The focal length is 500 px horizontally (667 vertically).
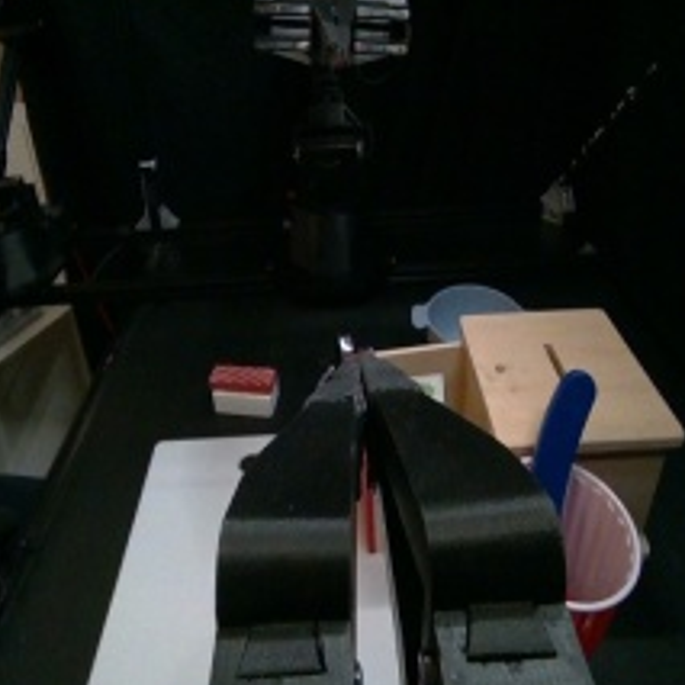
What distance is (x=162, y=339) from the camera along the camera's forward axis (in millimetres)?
683

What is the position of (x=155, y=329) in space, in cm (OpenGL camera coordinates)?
(-26.0, 1.4, -69.6)

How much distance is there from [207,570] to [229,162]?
0.625m

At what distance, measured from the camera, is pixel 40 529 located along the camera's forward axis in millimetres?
472

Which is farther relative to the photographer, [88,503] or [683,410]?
[683,410]

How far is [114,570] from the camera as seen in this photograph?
0.443 m

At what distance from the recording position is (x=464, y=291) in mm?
682

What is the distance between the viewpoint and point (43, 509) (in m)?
0.487

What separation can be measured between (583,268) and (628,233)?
7.7cm

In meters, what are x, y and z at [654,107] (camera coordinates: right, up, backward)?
(0.447, 0.252, -0.709)

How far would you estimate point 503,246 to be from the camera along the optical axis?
2.825 feet

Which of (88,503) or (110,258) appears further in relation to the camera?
(110,258)

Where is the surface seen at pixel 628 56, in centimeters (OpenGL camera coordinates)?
(43.9, 32.9, -75.7)

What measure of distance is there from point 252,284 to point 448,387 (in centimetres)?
36.6

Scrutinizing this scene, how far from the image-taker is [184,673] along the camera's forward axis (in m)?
0.384

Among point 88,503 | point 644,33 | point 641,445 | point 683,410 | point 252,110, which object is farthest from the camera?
point 252,110

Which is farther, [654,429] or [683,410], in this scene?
[683,410]

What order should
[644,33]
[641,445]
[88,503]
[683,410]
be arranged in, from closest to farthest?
[641,445] < [88,503] < [683,410] < [644,33]

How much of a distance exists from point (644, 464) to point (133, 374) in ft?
1.820

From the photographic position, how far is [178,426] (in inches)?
22.36

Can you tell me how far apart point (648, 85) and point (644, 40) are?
51mm

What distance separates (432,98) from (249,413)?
558mm

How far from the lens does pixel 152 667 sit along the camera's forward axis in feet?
1.268
